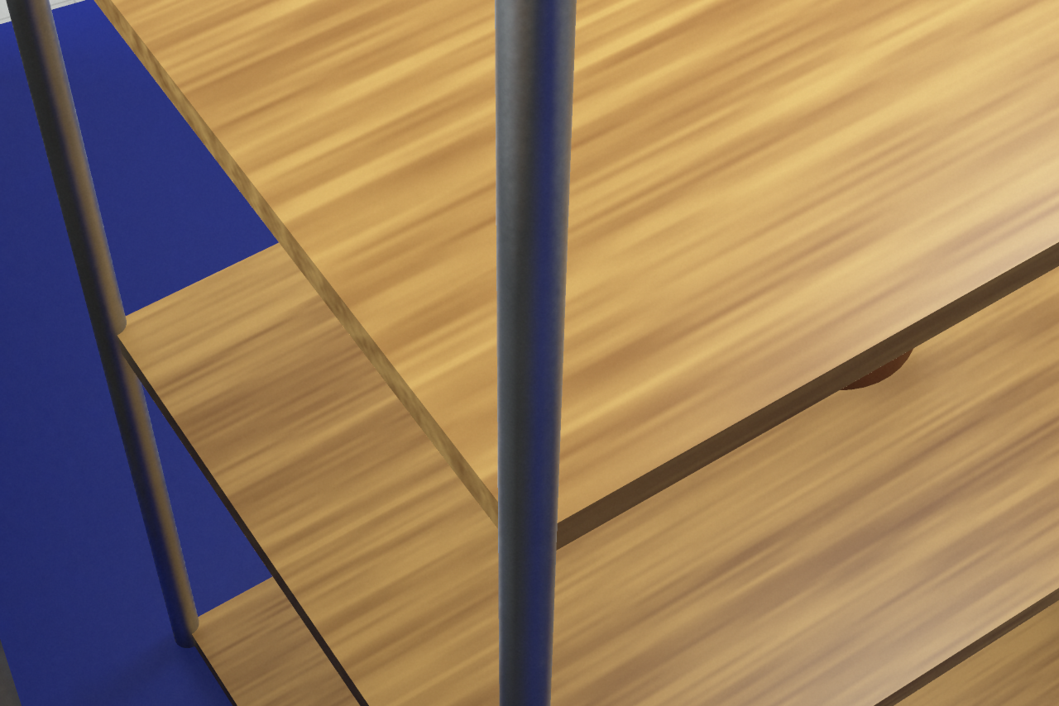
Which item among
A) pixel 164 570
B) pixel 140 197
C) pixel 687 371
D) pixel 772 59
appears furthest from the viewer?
pixel 140 197

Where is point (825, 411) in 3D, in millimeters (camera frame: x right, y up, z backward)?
(100, -20, -697)

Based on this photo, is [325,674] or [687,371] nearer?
[687,371]

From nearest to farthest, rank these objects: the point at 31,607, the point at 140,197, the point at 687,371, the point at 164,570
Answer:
the point at 687,371 → the point at 164,570 → the point at 31,607 → the point at 140,197

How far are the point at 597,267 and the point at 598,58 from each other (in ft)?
0.21

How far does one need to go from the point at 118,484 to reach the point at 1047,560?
0.45 m

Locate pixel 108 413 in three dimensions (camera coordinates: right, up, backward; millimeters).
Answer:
(-196, -28, -964)

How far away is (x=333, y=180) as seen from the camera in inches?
18.76

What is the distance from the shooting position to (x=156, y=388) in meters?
0.70

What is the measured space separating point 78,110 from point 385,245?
0.66m

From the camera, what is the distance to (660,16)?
510mm

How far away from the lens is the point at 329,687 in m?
0.87

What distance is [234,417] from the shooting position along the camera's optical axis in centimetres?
69.4

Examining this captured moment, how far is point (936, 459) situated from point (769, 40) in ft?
0.74

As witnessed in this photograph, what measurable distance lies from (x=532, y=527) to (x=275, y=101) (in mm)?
142

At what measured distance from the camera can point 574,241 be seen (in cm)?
46.6

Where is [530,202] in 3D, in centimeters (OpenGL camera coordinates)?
(0.0, 2.4, -32.6)

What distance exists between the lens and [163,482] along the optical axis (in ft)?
2.61

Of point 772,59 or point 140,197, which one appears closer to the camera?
point 772,59

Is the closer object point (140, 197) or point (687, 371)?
point (687, 371)

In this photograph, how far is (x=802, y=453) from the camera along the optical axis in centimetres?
68.7

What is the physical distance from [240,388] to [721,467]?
16.5 centimetres

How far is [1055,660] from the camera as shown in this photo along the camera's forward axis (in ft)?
2.88
